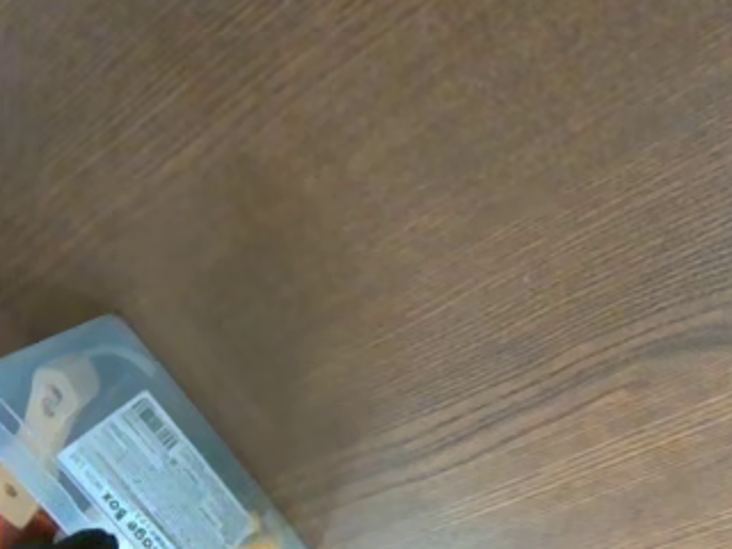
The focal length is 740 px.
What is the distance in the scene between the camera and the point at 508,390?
1.023ft

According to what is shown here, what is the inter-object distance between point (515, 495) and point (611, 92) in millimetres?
180

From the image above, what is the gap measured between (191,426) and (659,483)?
0.218 m

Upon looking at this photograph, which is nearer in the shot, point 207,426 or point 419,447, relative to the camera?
point 419,447

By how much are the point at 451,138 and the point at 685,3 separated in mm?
96

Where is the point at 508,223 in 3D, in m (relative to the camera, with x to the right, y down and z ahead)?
(0.057, -0.020, 0.289)

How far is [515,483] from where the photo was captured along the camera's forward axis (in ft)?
1.069

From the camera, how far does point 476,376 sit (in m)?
0.315

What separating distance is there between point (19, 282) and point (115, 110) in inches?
4.40

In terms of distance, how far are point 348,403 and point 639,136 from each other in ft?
0.574

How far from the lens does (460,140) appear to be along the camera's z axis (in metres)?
0.286

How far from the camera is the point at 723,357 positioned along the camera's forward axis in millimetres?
272

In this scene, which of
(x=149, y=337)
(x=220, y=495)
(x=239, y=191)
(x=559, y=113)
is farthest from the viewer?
(x=149, y=337)

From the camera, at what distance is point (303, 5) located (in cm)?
29.3

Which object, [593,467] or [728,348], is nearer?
[728,348]

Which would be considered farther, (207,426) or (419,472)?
(207,426)

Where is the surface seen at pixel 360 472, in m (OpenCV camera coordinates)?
(-0.002, 0.094, 0.355)

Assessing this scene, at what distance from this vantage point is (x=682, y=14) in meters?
0.242

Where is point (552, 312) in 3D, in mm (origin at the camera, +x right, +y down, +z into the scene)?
(76, 15, 293)

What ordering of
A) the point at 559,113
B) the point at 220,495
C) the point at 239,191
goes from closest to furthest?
the point at 559,113, the point at 239,191, the point at 220,495

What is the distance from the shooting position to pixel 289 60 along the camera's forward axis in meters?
0.302

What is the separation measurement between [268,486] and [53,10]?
236 mm

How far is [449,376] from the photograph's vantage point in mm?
321
